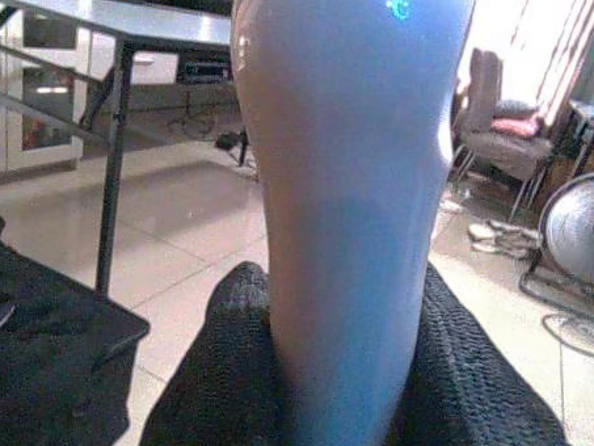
**Question:** how far is it the point at (460, 38) to the point at (417, 190)
Answer in cm.
**Answer:** 2 centimetres.

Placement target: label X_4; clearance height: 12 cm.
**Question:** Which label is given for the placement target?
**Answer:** X_4

**Question:** Compute the depth of the point at (325, 328) in camera coordinates. Answer in cm.
**Answer:** 6 centimetres.

**Question:** distance from the point at (412, 315) to the point at (286, 234) (cm)?
**Answer:** 2 centimetres.

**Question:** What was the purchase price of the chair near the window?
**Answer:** The price of the chair cannot be determined from the photo.

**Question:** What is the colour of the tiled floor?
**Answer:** The tiled floor is a pale, off-white colour.

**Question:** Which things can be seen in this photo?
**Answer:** The photo shows a large smooth pale object in front, dark textured shapes on either side of it, a table with dark legs, a white cabinet, a chair with cushions, a round metallic object and a tiled floor.

